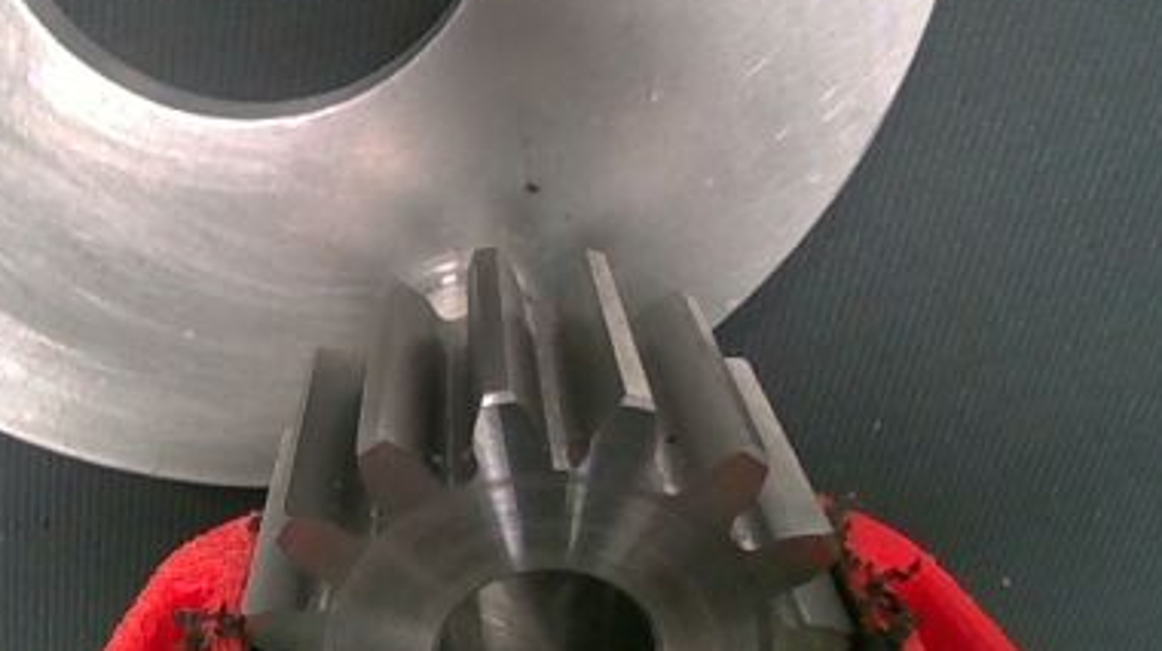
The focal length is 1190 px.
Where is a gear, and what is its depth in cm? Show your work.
Pixel: (545, 560)
Endpoints: (247, 605), (822, 519)
Apparent size = sqrt((822 - 247)^2 + (605 - 519)^2) = 581 px
Actual size ≈ 3.9 cm
Depth = focal length * actual size / apparent size = 1190 * 3.9 / 581 = 8.0 cm
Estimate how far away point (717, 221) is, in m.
0.13
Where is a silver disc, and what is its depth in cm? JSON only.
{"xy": [102, 261], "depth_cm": 12.8}
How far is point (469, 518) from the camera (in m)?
0.08
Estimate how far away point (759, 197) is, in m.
0.12
